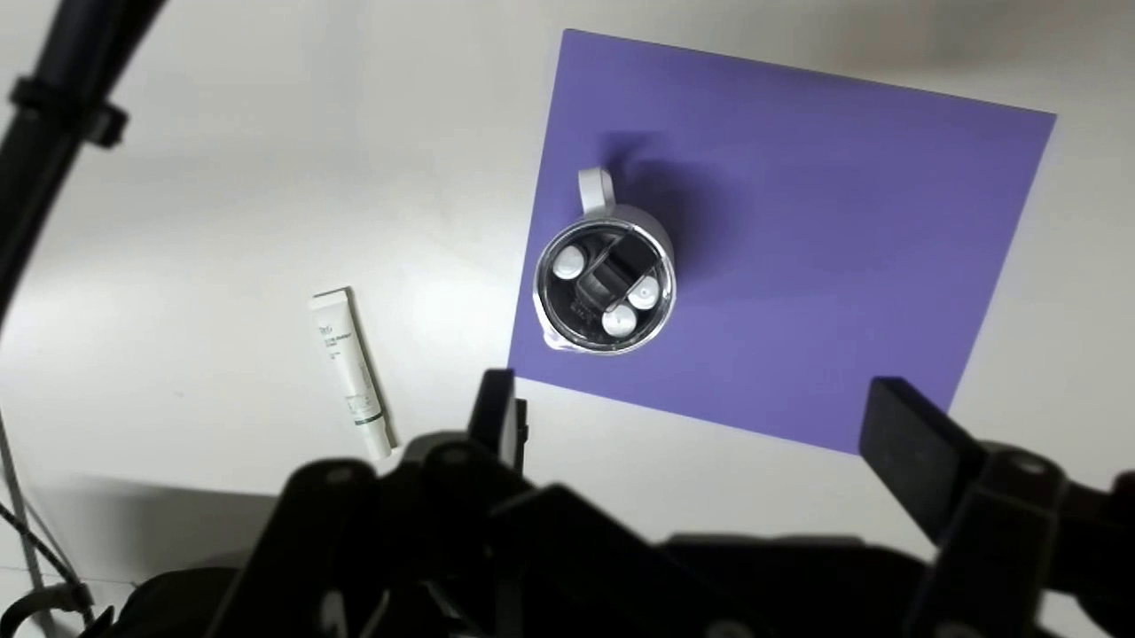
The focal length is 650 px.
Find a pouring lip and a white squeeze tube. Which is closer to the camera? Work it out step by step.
Pouring lip: pixel (555, 338), depth ≈ 40.7 cm
White squeeze tube: pixel (346, 362), depth ≈ 52.1 cm
Compare the depths: 40.7 < 52.1
Answer: pouring lip
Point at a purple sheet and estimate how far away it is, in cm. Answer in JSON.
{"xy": [842, 239], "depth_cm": 45.9}
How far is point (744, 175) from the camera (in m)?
0.457
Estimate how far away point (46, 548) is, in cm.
63.8
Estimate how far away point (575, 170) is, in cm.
47.2
